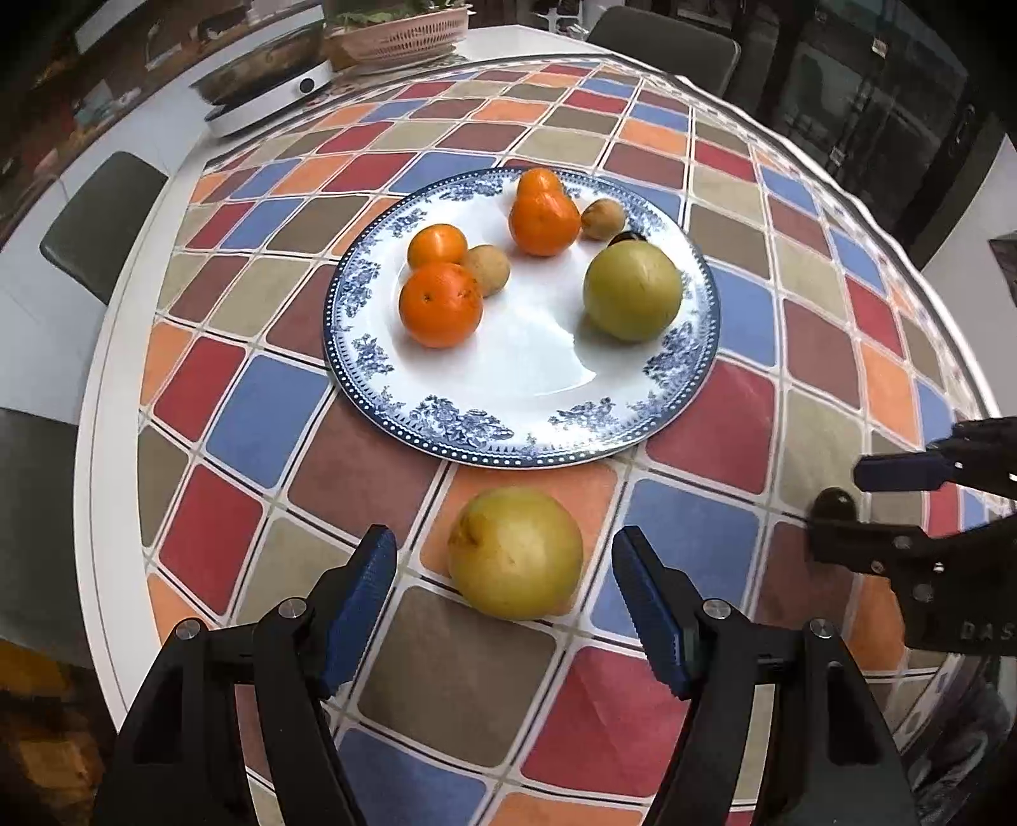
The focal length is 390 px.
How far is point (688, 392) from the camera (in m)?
0.162
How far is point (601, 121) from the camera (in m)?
0.296
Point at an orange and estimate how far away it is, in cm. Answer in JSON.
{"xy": [439, 299], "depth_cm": 16.4}
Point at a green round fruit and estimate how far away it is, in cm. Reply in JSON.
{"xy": [634, 285], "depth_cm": 15.3}
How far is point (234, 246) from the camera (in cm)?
25.2
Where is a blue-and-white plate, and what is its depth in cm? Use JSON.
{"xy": [538, 388], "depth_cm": 17.7}
